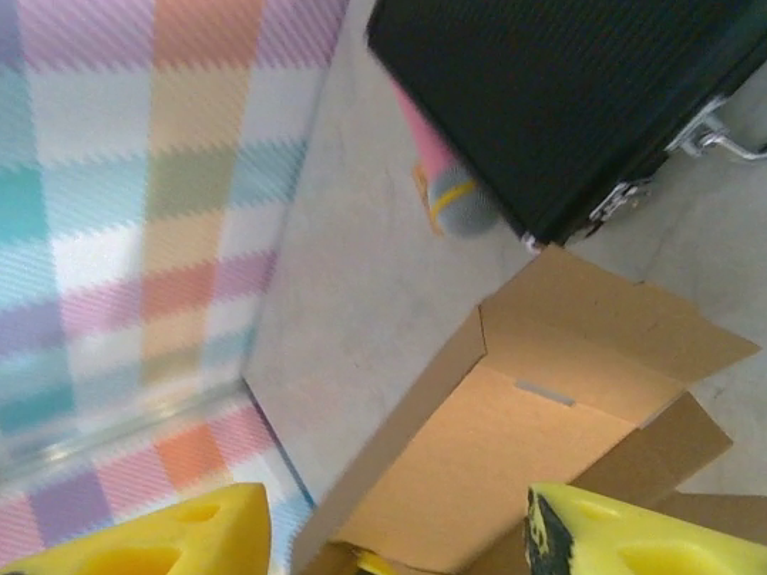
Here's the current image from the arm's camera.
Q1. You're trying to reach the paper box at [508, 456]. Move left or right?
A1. Right

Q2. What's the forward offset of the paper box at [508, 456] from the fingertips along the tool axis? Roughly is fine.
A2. Approximately 8 inches

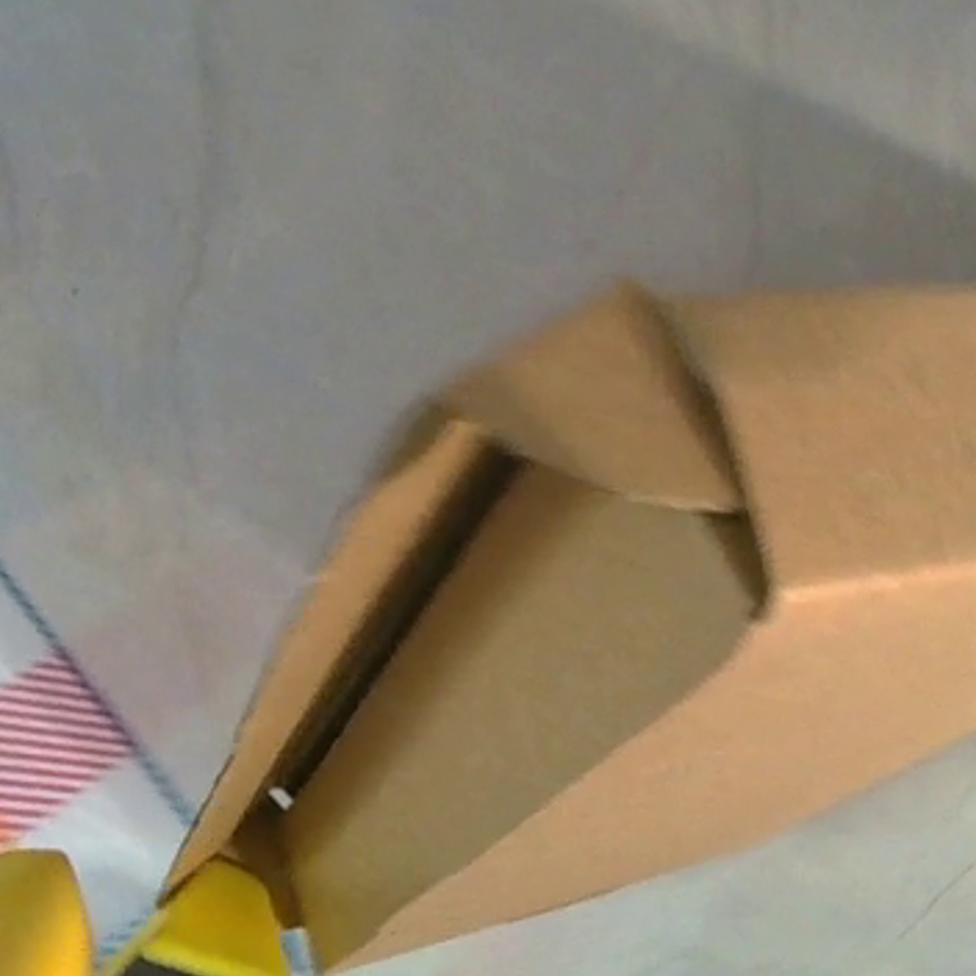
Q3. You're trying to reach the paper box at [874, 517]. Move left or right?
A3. Right

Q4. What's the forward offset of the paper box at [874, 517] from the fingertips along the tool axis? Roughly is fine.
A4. Approximately 2 inches

